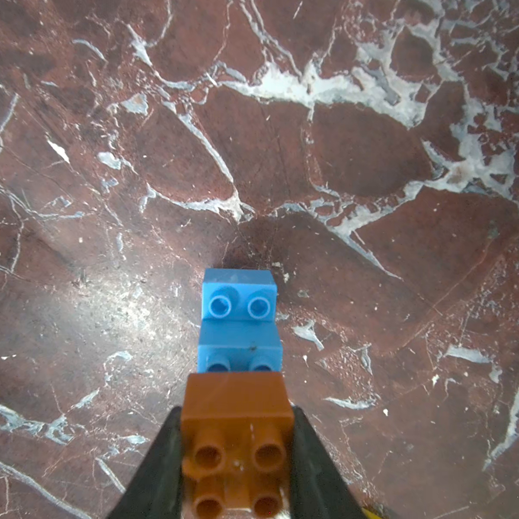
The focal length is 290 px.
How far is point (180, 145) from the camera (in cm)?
16.2
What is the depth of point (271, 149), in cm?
16.4
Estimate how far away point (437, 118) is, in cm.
16.3
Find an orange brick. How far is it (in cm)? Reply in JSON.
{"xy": [237, 413], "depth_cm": 8.0}
